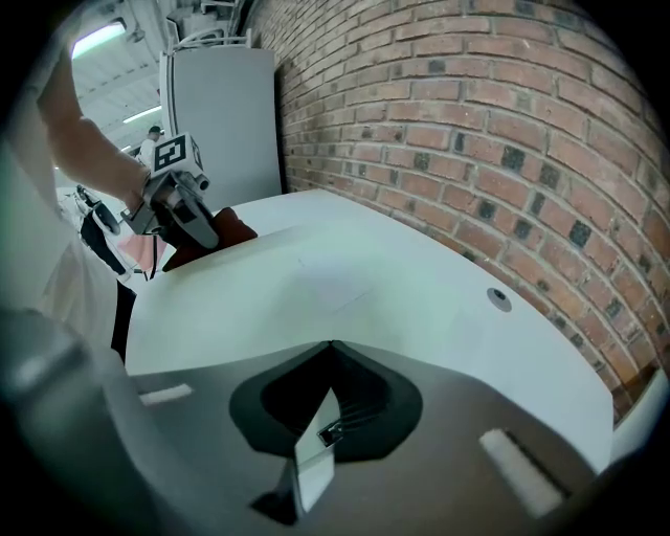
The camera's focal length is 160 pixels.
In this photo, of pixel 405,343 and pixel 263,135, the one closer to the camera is pixel 405,343.
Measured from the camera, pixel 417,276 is 256 millimeters away.
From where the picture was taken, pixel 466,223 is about 286 millimeters away.
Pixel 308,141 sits 615 millimeters from the camera.
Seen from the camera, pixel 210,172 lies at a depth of 592 millimeters.
